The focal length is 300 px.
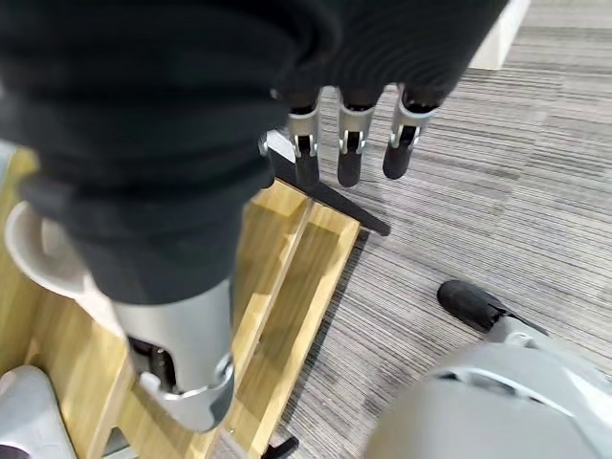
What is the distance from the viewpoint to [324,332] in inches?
27.65

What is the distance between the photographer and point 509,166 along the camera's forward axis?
0.55 meters

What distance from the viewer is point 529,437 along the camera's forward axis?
10.3 centimetres

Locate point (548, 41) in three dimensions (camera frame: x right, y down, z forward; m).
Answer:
(0.470, -0.376, 0.548)

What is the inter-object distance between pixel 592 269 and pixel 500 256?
122 mm

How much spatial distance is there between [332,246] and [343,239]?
27 mm

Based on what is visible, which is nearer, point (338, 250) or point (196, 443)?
point (196, 443)

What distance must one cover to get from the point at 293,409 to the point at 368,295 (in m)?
0.33

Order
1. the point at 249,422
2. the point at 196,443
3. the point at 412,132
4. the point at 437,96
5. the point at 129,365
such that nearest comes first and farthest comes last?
1. the point at 437,96
2. the point at 412,132
3. the point at 129,365
4. the point at 196,443
5. the point at 249,422

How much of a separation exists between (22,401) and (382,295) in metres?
0.58

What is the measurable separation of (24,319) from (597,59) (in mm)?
986

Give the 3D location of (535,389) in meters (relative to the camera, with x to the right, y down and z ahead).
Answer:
(0.100, 0.060, 0.124)

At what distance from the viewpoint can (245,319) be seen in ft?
1.50

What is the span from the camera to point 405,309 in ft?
2.00

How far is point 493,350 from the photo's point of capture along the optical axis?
150mm

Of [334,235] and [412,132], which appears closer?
[412,132]

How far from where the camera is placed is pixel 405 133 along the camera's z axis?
0.15m

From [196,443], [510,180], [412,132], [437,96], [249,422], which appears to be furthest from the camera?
[249,422]

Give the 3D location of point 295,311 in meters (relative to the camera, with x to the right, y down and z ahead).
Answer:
(0.005, 0.138, 0.624)

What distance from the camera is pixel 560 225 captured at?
50.0cm

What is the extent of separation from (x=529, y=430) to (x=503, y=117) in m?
0.64

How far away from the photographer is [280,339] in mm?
630
